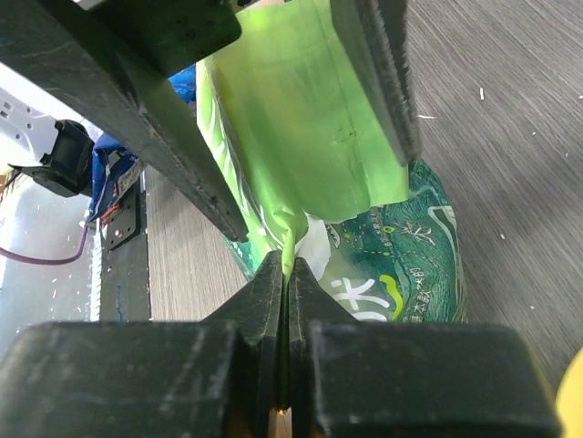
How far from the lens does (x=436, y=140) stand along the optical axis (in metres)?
0.298

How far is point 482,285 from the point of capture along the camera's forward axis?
0.245 m

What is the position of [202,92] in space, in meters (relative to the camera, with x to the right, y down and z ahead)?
(-0.044, -0.062, 0.175)

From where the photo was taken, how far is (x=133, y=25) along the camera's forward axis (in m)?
0.118

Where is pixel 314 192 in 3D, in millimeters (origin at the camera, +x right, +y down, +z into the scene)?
(10, -12, 161)

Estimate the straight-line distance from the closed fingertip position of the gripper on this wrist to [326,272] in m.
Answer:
0.018

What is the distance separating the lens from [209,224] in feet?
1.404

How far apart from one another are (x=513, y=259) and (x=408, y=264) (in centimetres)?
12.2

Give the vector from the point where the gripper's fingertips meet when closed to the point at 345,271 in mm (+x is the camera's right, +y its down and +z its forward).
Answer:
(26, 5, 6)

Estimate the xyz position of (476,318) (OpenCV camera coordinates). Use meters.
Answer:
(0.125, 0.068, 0.240)

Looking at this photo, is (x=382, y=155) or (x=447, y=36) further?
(x=447, y=36)

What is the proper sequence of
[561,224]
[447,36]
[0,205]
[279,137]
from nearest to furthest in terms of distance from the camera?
[279,137]
[561,224]
[447,36]
[0,205]

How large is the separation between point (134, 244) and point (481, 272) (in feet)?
1.435

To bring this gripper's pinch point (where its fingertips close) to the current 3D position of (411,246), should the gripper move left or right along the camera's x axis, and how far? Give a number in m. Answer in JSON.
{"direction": "right", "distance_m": 0.060}

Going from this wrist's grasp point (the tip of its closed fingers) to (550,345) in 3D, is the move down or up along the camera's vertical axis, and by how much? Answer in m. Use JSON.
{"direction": "down", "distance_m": 0.059}

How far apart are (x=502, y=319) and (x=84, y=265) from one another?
0.575 m

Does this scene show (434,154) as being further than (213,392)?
Yes

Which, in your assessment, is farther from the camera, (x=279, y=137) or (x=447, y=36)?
(x=447, y=36)

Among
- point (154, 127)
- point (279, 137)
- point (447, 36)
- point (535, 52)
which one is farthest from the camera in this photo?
point (447, 36)

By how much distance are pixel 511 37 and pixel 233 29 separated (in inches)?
10.26

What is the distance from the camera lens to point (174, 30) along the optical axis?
0.422 feet

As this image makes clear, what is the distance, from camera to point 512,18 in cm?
29.4

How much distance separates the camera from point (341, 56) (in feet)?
0.545

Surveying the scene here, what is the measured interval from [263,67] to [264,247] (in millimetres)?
82

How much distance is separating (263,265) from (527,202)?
211 mm

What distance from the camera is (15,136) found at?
1.275 feet

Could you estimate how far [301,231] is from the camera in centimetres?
14.5
